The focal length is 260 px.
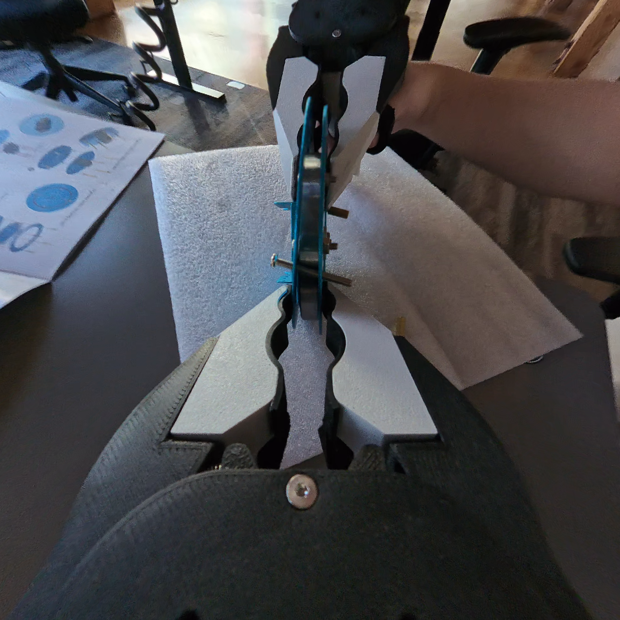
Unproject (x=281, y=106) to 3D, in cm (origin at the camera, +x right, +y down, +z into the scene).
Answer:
(-1.8, -13.3, 16.9)

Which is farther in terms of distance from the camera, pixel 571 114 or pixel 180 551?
pixel 571 114

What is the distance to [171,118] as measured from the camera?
5.142ft

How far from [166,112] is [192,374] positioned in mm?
2129

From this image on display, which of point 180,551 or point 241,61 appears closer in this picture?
point 180,551

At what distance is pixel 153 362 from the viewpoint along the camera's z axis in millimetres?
174

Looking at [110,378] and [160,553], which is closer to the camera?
[160,553]

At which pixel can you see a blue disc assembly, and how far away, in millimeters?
(308, 218), 112 millimeters

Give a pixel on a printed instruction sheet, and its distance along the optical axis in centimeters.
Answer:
[50,188], 24.3 centimeters

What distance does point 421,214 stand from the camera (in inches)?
10.06

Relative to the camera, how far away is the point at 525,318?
205 mm

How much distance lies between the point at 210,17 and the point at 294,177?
11.593ft

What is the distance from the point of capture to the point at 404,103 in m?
0.227

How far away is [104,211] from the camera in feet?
0.772

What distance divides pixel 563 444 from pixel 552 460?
0.014 metres

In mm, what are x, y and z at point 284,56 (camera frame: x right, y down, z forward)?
(-18, -174, 178)

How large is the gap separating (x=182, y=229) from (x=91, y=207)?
0.090 meters

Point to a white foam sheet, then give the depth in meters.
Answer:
[218,218], 0.237 meters

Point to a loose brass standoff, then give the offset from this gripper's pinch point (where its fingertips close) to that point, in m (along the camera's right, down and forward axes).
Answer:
[399,325], offset (0.066, 0.025, 0.037)

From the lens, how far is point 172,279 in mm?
204

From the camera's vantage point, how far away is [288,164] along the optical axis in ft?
0.542
